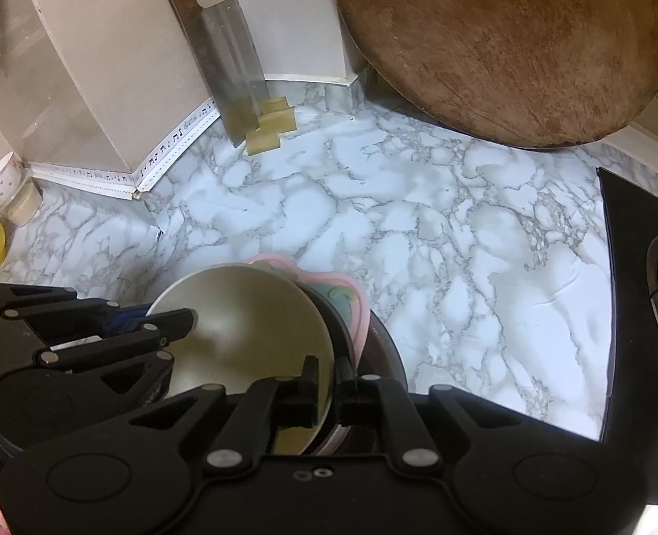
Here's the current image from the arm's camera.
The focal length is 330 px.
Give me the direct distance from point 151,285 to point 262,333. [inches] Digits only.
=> 8.0
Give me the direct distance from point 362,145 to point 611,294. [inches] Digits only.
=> 13.0
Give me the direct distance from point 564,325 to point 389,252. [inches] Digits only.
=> 6.9
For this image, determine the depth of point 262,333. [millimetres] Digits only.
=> 172
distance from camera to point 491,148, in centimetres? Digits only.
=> 36.5
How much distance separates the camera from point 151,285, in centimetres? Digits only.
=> 31.1
